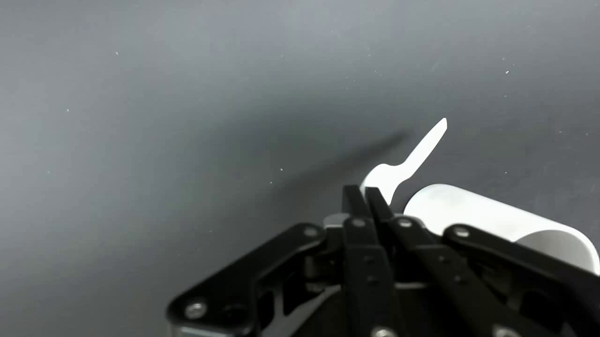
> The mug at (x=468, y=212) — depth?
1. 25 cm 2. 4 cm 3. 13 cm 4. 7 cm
1
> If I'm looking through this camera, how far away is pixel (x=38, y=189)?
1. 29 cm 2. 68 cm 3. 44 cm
1
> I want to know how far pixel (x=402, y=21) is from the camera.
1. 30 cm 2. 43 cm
1
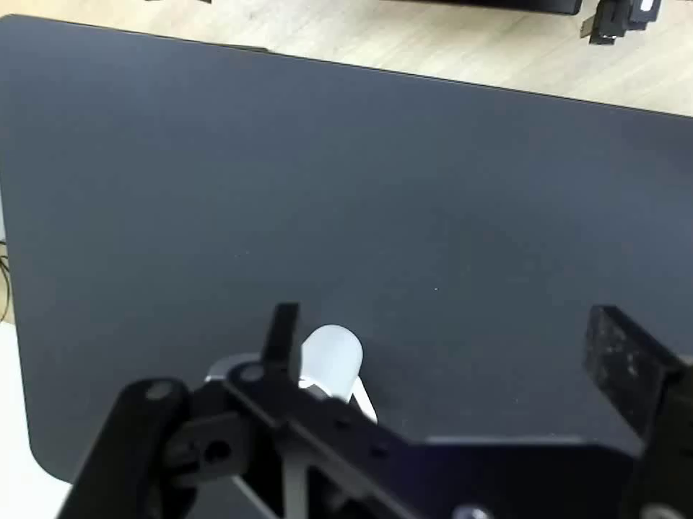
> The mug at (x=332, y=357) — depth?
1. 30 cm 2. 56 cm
2
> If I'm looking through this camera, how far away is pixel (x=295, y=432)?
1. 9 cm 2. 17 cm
1
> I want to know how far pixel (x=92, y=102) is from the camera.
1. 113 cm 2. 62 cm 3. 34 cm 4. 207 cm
2
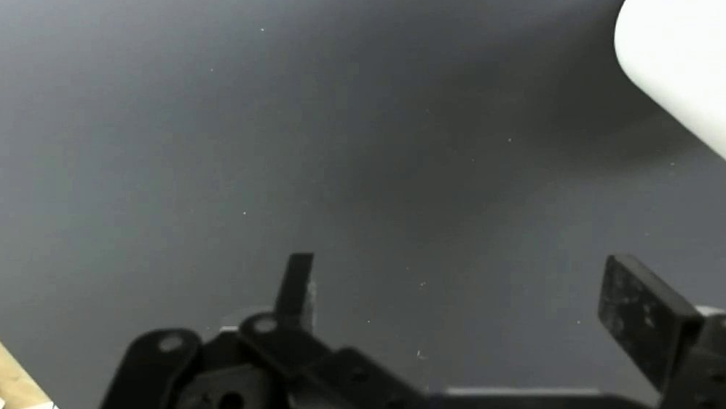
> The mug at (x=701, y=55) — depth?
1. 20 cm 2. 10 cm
1
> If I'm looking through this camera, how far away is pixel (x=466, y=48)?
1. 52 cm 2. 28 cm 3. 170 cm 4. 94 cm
2
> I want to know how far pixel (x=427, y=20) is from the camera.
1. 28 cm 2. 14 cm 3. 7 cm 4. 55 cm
1
